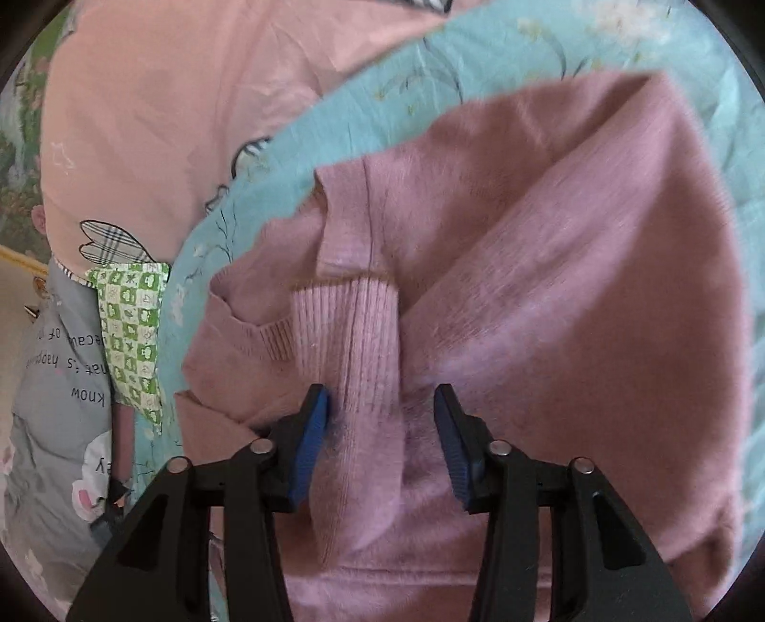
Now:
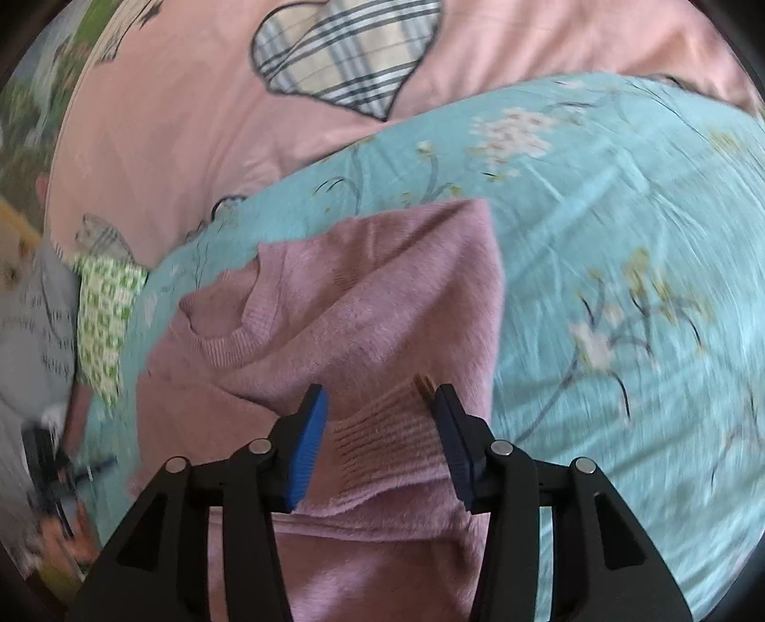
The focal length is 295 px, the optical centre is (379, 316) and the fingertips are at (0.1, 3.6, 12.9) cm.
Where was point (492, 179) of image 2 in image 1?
[641, 55]
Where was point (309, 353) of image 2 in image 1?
[474, 313]
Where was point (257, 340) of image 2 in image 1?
[349, 307]
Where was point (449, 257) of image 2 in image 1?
[667, 135]
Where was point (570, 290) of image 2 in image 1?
out of view
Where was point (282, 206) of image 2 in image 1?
[335, 124]
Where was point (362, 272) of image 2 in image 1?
[526, 170]
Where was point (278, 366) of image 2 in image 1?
[411, 345]
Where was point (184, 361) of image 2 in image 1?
[230, 359]
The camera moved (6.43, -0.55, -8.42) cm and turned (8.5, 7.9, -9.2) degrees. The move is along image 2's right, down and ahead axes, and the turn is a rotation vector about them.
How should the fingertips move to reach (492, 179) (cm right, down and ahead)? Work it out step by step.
Same point in image 1: (641, 55)
Lens distortion: too large to triangulate
Depth ≈ 17.7 cm
Right of the camera ≈ 7.8 cm
Down from the camera ≈ -9.5 cm
Offset = (right, down, depth) - fingertips = (7.8, -9.5, 17.7) - (0.1, 3.6, 12.9) = (7.7, -13.1, 4.8) cm
If I closed now, would that point be between the fingertips? no
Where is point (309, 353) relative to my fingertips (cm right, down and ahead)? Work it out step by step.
Same point in image 1: (474, 313)
Lens distortion: small
Corrected for the turn = (474, 313) rotated by (-8.5, -7.9, 9.2) degrees = (428, 368)
Shift in x = 428 - 309 = 119 px
Pixels from centre = 428 - 379 = 49 px
Depth = (focal length * move right - pixels from centre * move ahead) / shift = (295 * 6.43 - 49 * (-8.42)) / 119 = (1896.85 - (-412.58)) / 119 = 2309.43 / 119 = 19.4 cm
Right of the camera = (x - centre x) * depth / focal length = (309 - 379) * 19.4 / 295 = -4.6 cm
Down from the camera = (y - centre y) * depth / focal length = (353 - 316) * 19.4 / 295 = 2.4 cm
Offset = (right, down, depth) - fingertips = (-4.6, 2.4, 19.4) - (0.1, 3.6, 12.9) = (-4.7, -1.2, 6.5) cm
If I closed now, would that point be between the fingertips? no
